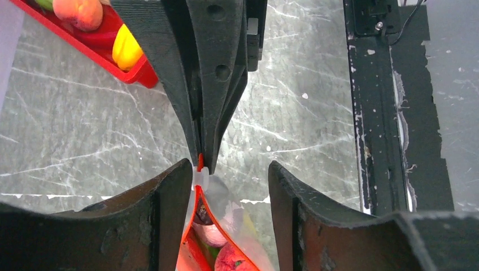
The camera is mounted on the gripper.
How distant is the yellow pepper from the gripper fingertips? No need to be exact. around 36cm
